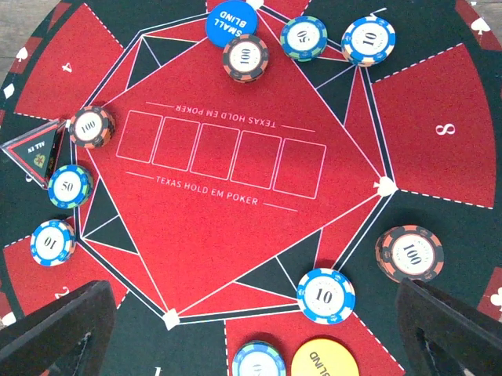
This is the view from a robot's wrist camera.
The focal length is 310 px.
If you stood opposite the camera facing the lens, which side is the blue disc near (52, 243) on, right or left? right
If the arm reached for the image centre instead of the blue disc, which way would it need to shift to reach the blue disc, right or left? left
